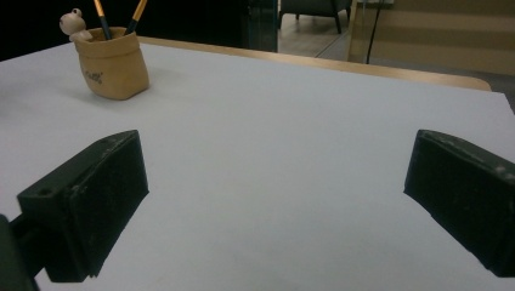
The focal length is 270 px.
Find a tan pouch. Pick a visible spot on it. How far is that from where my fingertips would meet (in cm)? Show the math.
Where the fingertips would meet: pixel (278, 160), depth ~ 11.2 cm
Tan pouch: pixel (113, 67), depth ~ 32.5 cm
Forward = object depth - fingertip depth = 32.5 - 11.2 = 21.3 cm
Right of the fingertips ~ -18.7 cm
Down from the fingertips ~ -10.3 cm
Total distance = sqrt(forward**2 + right**2 + down**2) = sqrt(21.3**2 + (-18.7)**2 + (-10.3)**2) = 30.2 cm
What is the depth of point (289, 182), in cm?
21.5
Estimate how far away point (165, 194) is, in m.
0.21
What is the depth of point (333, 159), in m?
0.23
